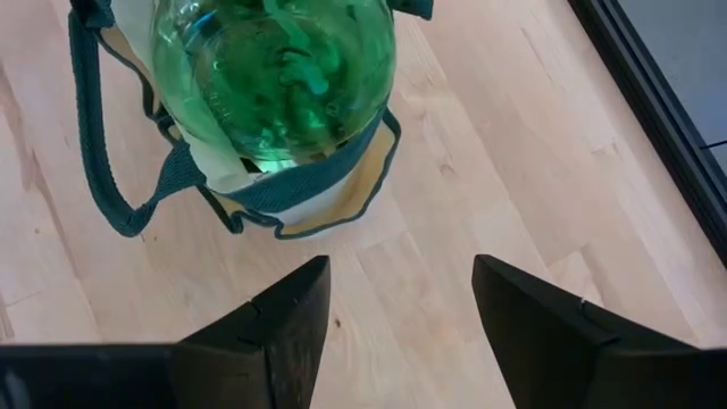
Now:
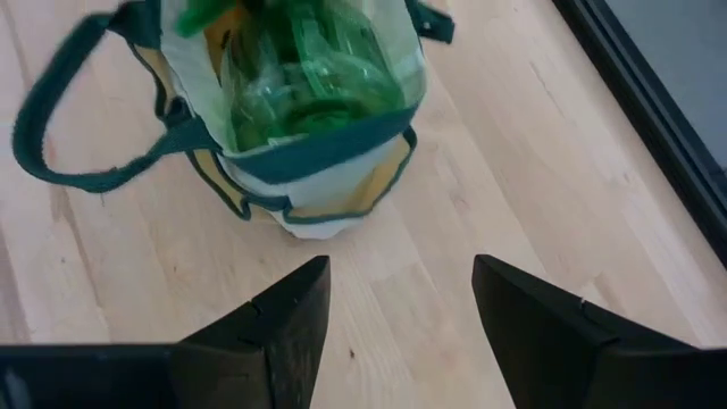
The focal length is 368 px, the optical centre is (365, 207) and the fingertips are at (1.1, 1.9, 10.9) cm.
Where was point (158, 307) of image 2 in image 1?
[139, 278]
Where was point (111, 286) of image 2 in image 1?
[89, 258]
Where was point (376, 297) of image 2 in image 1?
[363, 266]
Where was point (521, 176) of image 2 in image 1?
[510, 145]
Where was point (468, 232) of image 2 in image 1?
[456, 202]
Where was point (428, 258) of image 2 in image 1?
[415, 227]
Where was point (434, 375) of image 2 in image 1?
[421, 343]
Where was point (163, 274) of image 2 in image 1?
[143, 245]
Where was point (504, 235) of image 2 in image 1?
[493, 206]
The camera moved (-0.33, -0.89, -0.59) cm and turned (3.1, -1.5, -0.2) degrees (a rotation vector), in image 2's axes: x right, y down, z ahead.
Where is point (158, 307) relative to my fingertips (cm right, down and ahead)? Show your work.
Match in image 1: (139, 278)
Lens distortion: small
With the camera's turn undone = (139, 278) rotated by (-3.1, 1.5, 0.2) degrees = (149, 297)
Parallax in y = 297 - 307 = -10 px
Pixels from centre = 297 - 207 = 90 px
Depth = (focal length * move down - pixels from centre * move ahead) / parallax = (368 * (-0.89) - 90 * (-0.59)) / (-10) = (-327.52 - (-53.1)) / (-10) = -274.42 / (-10) = 27.4 cm
Right of the camera ≈ -15.6 cm
Down from the camera ≈ 7.6 cm
Offset = (right, down, depth) - fingertips = (-15.6, 7.6, 27.4) - (1.1, 1.9, 10.9) = (-16.7, 5.7, 16.5) cm
Between the fingers? no
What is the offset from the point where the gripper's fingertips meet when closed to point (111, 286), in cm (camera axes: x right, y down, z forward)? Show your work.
Match in image 1: (89, 258)
Lens distortion: small
With the camera's turn undone = (89, 258) rotated by (-3.1, 1.5, 0.2) degrees = (101, 276)
Parallax in x = 101 - 111 = -10 px
Pixels from centre = 101 - 365 = -264 px
Depth = (focal length * move right - pixels from centre * move ahead) / parallax = (368 * (-0.33) - (-264) * (-0.59)) / (-10) = (-121.44 - 155.76) / (-10) = -277.2 / (-10) = 27.7 cm
Right of the camera ≈ -19.4 cm
Down from the camera ≈ 6.1 cm
Offset = (right, down, depth) - fingertips = (-19.4, 6.1, 27.7) - (1.1, 1.9, 10.9) = (-20.5, 4.2, 16.8) cm
Between the fingers? no
